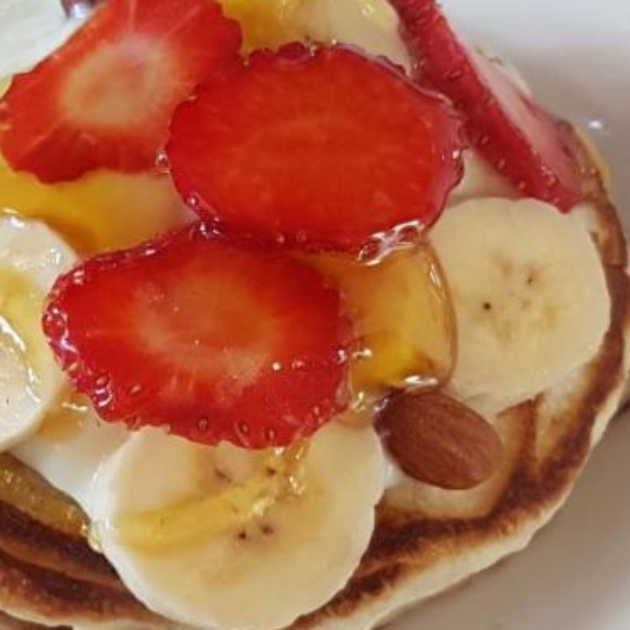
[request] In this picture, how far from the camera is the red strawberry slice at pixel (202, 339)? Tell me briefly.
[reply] 297 millimetres.
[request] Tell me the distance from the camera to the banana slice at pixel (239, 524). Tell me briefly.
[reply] About 302 millimetres from the camera.
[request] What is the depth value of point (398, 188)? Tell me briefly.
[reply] 300 millimetres.
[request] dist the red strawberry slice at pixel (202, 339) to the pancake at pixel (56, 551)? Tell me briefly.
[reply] 39 millimetres
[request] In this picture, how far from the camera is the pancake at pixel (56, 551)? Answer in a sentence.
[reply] I'd say 316 millimetres.
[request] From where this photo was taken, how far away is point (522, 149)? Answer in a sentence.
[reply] Point (522, 149) sits about 325 millimetres away.
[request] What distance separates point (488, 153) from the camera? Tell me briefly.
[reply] Maybe 326 millimetres.
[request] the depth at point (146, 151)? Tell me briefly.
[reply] Roughly 311 millimetres.
